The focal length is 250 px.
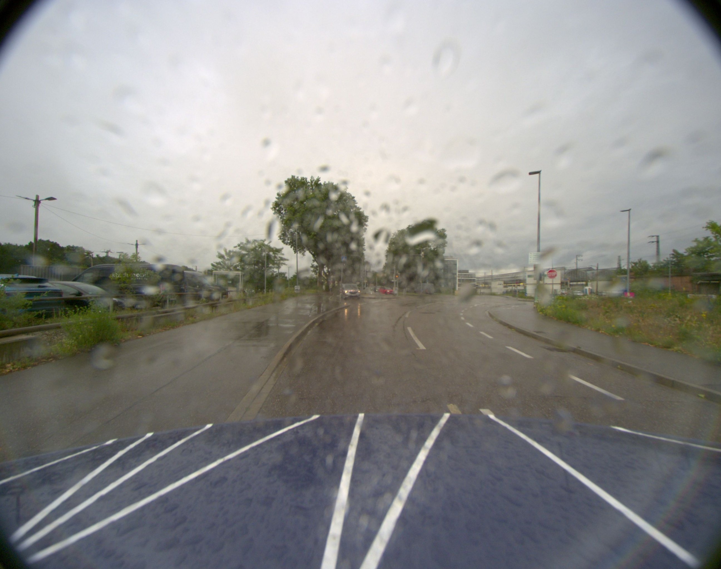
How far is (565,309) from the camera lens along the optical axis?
10576mm

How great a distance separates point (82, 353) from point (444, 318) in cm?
1189

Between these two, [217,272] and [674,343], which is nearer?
[674,343]

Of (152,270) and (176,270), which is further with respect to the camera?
(176,270)

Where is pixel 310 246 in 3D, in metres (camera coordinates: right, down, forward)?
(-11.54, -9.16, 56.89)

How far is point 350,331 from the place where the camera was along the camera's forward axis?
9007 millimetres

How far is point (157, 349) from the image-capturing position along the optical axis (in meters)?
5.90

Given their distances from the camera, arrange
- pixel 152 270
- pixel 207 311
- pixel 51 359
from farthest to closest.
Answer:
pixel 152 270, pixel 207 311, pixel 51 359

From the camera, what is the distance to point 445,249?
72497 millimetres

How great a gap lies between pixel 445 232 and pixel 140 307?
74.8 meters

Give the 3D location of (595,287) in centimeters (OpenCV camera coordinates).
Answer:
(5735, 2, 6218)

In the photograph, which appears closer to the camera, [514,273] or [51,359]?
[51,359]

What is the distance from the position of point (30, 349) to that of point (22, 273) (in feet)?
83.0

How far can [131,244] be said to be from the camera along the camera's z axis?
38.4 meters

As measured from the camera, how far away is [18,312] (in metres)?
5.81

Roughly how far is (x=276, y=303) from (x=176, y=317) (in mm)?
10434

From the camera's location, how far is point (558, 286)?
53.8 metres

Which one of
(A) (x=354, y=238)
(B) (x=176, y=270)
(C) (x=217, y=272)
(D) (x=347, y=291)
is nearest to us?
(B) (x=176, y=270)

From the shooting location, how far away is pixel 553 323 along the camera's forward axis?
10730 millimetres

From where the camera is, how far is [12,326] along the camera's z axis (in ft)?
19.6

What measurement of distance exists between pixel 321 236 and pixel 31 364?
140 feet

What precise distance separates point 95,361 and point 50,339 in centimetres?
209

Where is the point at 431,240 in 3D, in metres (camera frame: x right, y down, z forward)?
(20.18, -13.66, 73.42)
